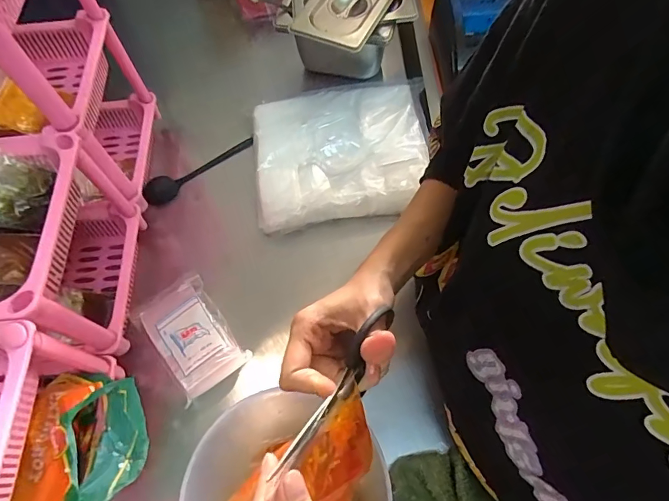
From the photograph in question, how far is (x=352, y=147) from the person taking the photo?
0.626 m

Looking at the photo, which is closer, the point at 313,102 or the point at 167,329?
the point at 167,329

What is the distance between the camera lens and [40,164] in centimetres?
46.0

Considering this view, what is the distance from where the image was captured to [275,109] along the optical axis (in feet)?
2.175

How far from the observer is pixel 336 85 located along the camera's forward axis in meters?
0.697

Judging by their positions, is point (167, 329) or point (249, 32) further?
point (249, 32)

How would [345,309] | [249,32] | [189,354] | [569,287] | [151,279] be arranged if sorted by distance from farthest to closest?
[249,32] > [151,279] > [189,354] > [345,309] > [569,287]

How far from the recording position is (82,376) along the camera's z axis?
0.449 meters

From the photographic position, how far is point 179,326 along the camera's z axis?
520 mm

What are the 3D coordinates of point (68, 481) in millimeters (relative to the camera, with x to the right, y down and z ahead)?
(-234, 203, 375)

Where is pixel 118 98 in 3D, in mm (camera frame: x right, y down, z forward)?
(-342, -240, 675)

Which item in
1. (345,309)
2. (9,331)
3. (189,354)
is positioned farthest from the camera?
(189,354)

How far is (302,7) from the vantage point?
645 mm

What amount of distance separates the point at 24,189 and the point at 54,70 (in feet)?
0.743

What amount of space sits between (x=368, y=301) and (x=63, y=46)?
57.0cm

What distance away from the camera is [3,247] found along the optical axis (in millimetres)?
425

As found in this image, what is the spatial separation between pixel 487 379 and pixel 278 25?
0.574 meters

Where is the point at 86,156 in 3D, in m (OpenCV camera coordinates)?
(-0.271, -0.103, 0.467)

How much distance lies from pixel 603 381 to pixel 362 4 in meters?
0.600

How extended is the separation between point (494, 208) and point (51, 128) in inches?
17.64

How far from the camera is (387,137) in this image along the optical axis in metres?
0.619

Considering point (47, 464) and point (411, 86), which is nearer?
point (47, 464)

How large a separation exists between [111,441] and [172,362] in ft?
0.359
